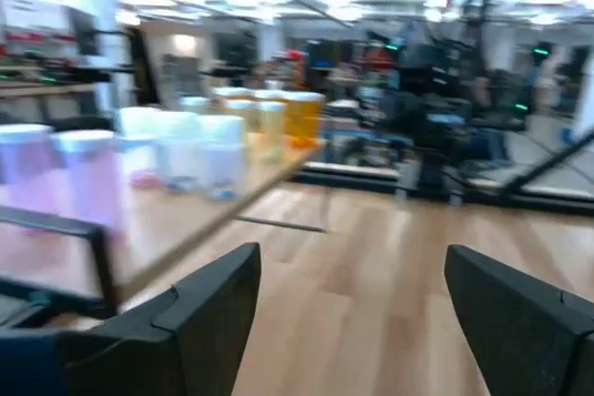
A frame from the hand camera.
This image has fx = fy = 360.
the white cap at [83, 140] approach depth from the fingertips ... 9 centimeters
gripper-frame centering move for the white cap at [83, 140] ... Left by 14 centimeters / up by 2 centimeters
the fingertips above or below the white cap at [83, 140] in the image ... Below
